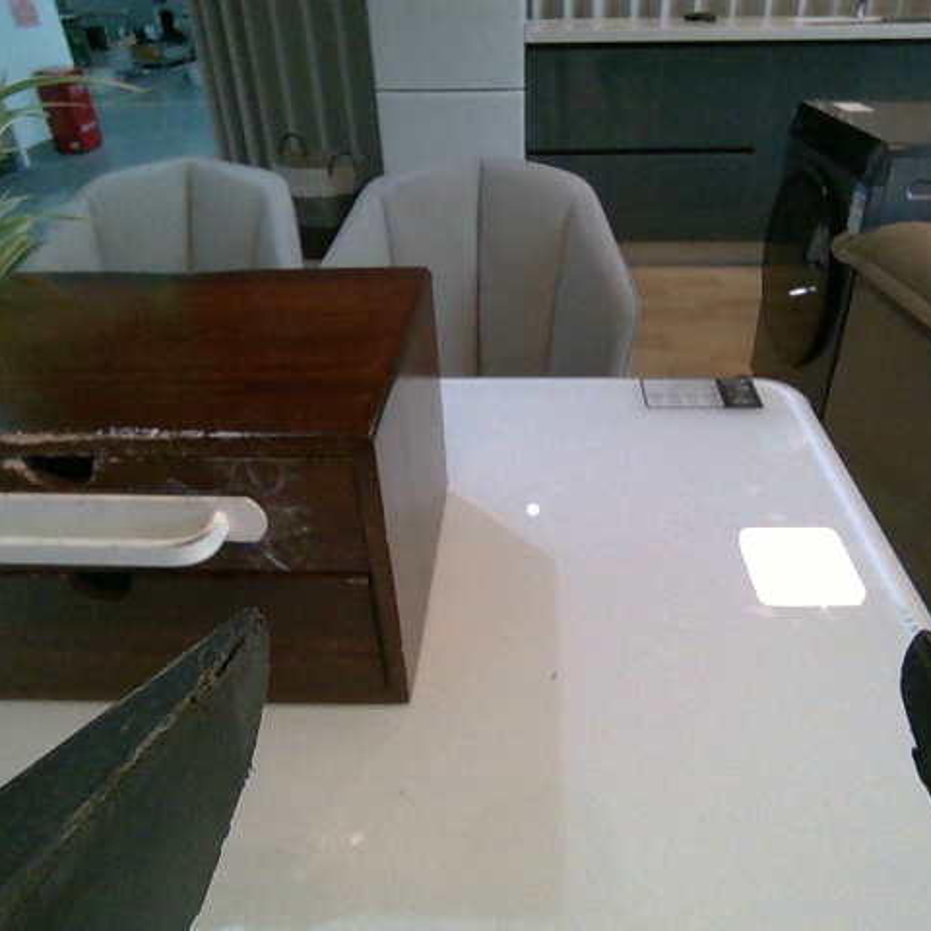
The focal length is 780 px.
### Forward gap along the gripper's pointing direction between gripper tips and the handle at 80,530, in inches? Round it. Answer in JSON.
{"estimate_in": 11}

